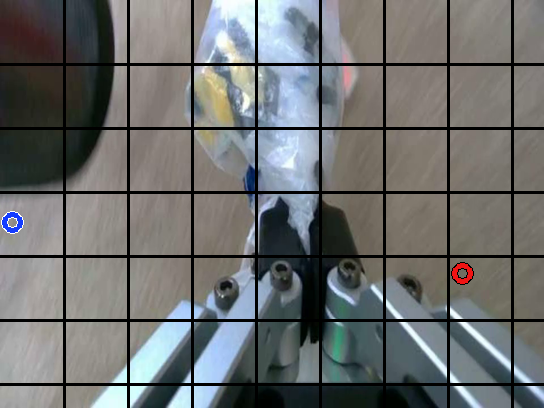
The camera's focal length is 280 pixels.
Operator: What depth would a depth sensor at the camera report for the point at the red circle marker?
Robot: 24.2 centimeters
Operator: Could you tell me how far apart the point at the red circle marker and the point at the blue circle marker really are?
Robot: 59.6 centimeters
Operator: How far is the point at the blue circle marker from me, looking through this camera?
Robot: 42.2 centimeters
